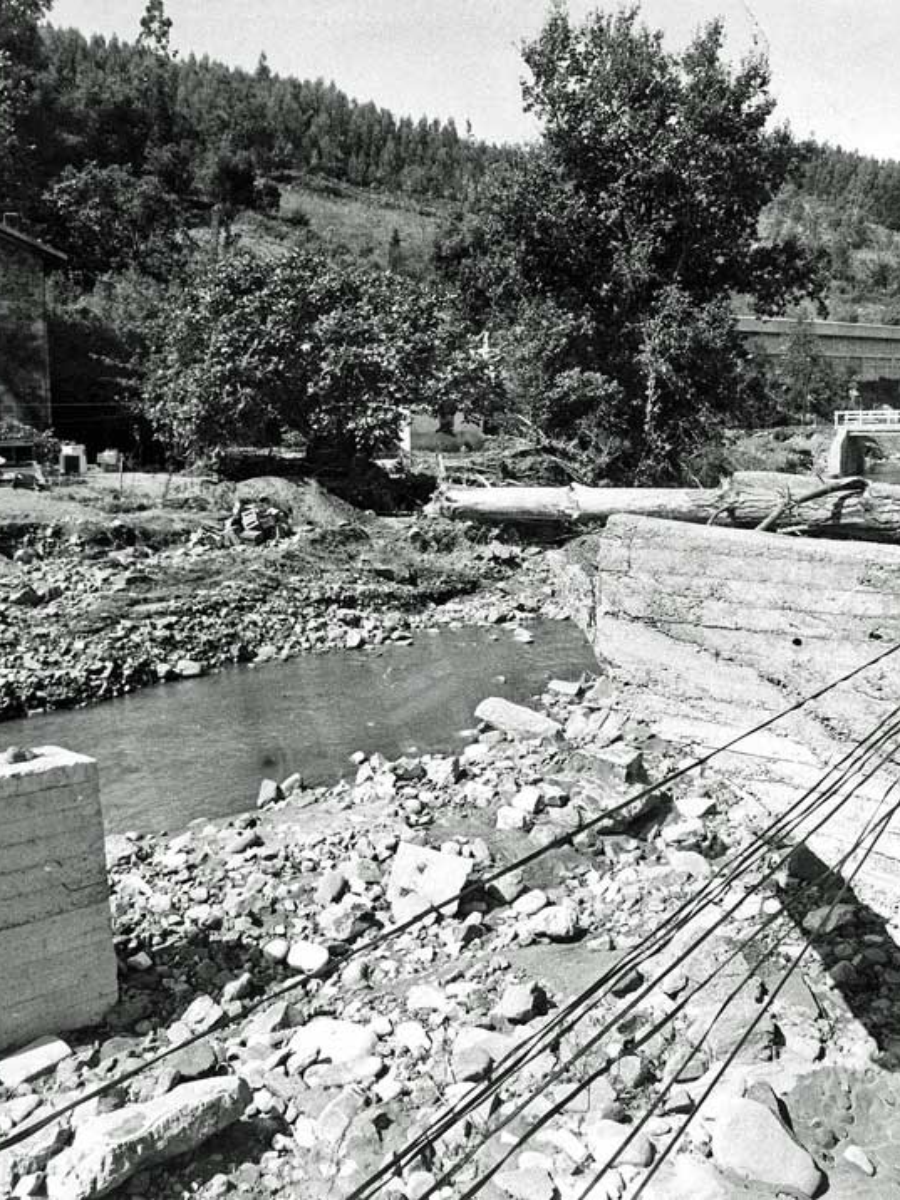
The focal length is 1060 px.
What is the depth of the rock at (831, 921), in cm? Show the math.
Edges: (801, 926), (854, 909)
Physical size ~ 29.3 cm
Size in the image = sqrt((854 - 801)**2 + (926 - 909)**2) = 56 px
Distance = focal length * physical size / size in the image = 1060 * 29.3 / 56 = 554.6 cm
